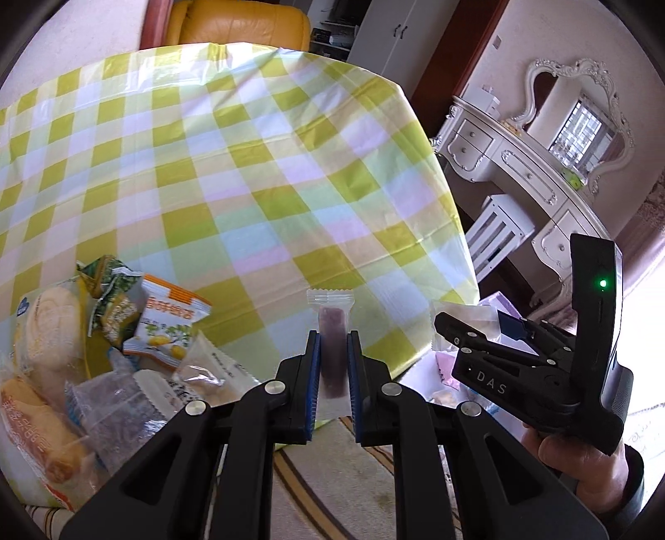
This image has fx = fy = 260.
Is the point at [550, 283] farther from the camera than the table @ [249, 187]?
Yes
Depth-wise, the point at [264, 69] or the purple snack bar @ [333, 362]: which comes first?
The purple snack bar @ [333, 362]
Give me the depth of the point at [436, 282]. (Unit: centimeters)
29.8 cm
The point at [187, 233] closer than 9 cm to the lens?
No
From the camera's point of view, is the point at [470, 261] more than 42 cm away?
No
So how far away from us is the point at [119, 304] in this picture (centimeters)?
13.4 cm
